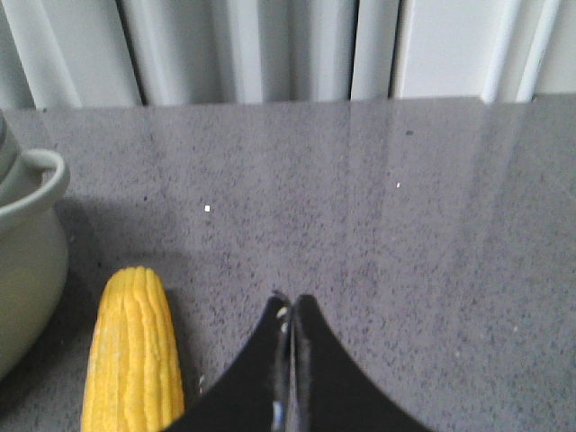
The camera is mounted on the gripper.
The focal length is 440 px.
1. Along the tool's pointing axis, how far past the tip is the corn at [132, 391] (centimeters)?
Roughly 7.9 cm.
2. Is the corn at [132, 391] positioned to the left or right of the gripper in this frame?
Going by the photo, left.
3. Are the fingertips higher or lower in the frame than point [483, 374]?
In the frame, the fingertips appear higher than point [483, 374].
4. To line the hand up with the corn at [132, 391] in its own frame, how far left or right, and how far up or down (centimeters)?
You'd move 7.9 cm left and 9.4 cm down.
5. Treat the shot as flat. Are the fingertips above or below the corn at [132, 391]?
The fingertips appear above the corn at [132, 391] in the shot.
